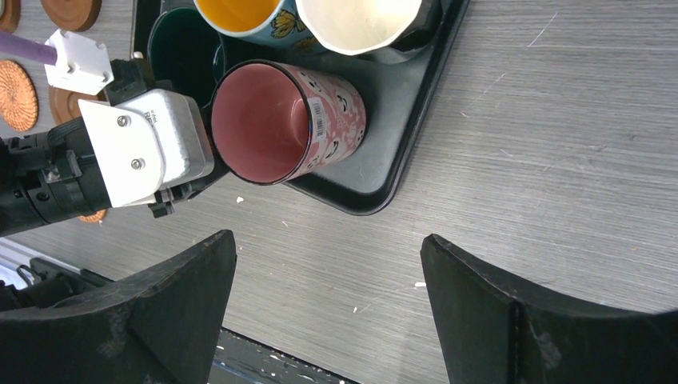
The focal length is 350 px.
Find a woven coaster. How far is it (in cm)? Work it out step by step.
Pixel: (17, 91)
Opposite edges: (19, 66), (19, 130)
Size in pixels = 130 - 66 = 64 px
Real size ≈ 10.2 cm
Distance = focal length · real size / size in pixels = 350 · 10.2 / 64 = 55.8 cm
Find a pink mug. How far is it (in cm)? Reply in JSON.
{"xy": [288, 110], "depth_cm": 29.6}
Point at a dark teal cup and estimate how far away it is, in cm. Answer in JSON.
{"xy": [187, 55], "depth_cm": 33.8}
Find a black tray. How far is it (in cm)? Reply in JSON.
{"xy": [354, 184], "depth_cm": 35.1}
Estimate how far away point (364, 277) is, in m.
0.373
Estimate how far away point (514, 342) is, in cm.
7.3
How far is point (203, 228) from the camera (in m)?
0.449
